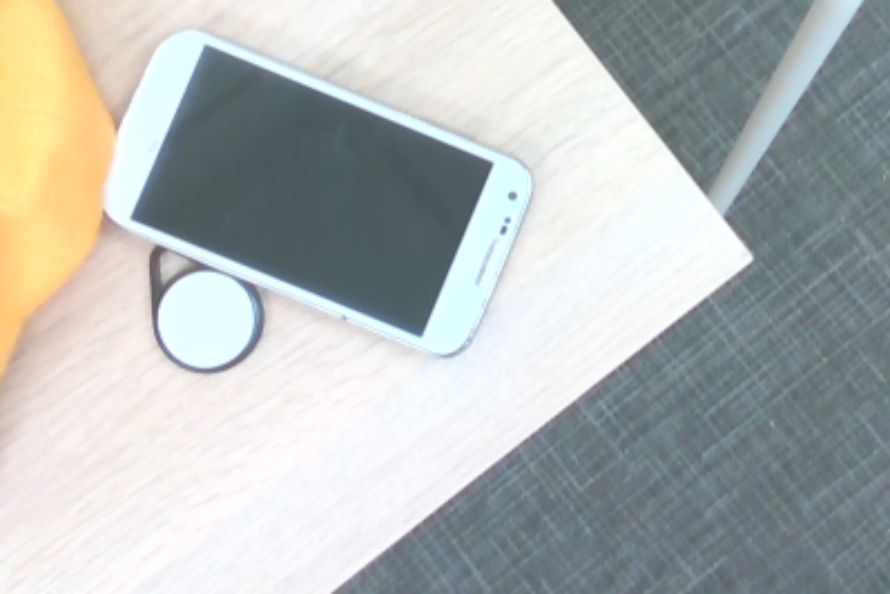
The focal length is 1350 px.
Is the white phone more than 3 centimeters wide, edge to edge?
Yes.
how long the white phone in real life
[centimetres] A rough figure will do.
13
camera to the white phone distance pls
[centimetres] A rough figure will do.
43
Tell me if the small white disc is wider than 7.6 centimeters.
No.
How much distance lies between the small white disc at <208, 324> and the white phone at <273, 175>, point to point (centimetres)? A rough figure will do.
5
